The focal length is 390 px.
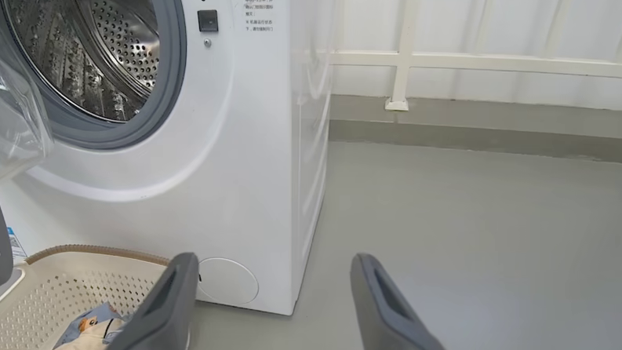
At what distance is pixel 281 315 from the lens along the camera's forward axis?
0.617m

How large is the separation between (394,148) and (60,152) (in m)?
0.886

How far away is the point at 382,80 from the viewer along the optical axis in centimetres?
128.1

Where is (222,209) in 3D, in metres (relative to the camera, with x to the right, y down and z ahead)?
(-0.117, 0.046, 0.504)

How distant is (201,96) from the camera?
446mm

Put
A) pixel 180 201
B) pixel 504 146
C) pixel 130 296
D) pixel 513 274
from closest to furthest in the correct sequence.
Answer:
1. pixel 180 201
2. pixel 130 296
3. pixel 513 274
4. pixel 504 146

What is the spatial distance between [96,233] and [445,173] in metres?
0.836

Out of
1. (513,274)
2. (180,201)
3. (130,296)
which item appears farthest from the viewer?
(513,274)

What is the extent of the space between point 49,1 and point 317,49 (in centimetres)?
48.2

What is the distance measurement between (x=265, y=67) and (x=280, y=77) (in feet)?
0.060

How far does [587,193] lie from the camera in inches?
38.59

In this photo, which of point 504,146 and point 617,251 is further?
point 504,146

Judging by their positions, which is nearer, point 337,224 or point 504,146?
point 337,224

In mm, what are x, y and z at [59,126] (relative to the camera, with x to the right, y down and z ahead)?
(-344, -67, 499)

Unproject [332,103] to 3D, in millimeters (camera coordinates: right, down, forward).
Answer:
(62, -225, 1275)

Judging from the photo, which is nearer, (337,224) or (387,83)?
(337,224)

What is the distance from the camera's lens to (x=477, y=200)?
94.2cm

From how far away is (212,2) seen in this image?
39.4 cm

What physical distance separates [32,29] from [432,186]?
878 mm

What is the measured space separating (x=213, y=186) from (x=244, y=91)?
135 millimetres

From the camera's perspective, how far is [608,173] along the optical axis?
41.86 inches

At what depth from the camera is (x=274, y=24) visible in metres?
0.381

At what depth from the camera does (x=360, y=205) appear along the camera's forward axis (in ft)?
2.984
